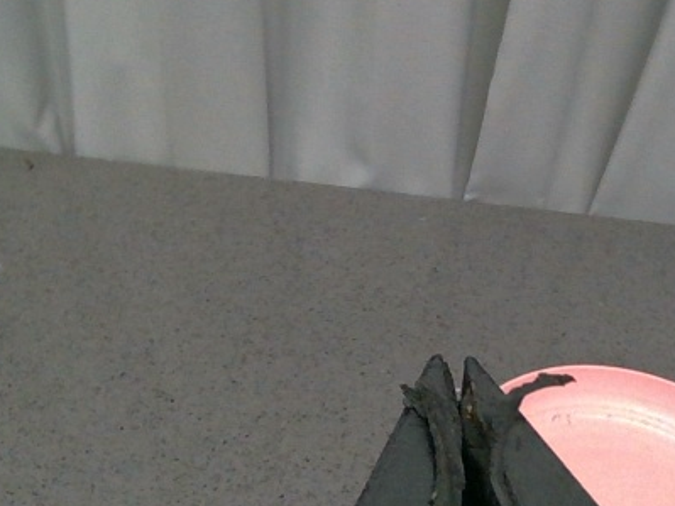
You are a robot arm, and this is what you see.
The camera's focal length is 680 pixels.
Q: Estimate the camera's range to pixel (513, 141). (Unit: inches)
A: 24.6 inches
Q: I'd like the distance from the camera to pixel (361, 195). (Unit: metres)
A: 0.670 metres
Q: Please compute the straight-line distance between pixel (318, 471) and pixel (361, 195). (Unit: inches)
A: 12.8 inches
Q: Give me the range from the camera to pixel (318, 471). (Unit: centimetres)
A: 40.7 centimetres
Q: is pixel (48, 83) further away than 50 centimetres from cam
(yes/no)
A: Yes
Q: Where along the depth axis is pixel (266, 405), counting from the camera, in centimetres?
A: 44.9 centimetres
